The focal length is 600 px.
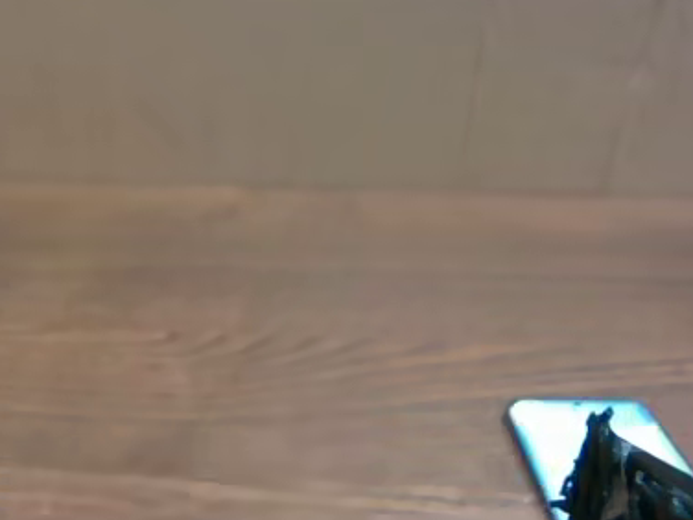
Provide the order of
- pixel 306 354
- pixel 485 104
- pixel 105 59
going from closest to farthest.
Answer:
pixel 306 354, pixel 105 59, pixel 485 104

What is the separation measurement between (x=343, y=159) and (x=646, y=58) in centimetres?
28.8

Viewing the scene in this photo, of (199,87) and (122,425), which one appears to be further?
(199,87)

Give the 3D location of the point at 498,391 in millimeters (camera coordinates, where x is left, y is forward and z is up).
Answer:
(-88, 374, -78)

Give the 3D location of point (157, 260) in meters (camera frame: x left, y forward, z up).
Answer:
(0.156, 0.476, -0.001)

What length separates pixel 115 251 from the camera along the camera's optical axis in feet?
1.586

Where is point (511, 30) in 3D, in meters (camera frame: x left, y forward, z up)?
(-0.147, 0.572, 0.209)

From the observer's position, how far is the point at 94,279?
44.5cm

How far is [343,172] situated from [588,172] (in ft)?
0.804

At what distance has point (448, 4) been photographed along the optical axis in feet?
1.825

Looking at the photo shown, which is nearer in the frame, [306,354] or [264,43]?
[306,354]

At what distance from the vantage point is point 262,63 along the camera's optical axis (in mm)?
564

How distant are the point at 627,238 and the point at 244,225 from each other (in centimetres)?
33.6

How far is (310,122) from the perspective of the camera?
0.595 metres

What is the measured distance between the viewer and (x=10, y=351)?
0.364 m

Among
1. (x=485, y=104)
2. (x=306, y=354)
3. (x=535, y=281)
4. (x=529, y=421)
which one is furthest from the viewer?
(x=485, y=104)

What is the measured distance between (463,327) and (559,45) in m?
0.308

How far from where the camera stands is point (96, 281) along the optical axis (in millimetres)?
442

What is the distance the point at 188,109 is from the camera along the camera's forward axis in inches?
22.74

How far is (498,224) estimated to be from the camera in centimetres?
57.5

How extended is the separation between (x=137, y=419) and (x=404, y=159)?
0.394 m

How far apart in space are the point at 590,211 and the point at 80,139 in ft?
1.665
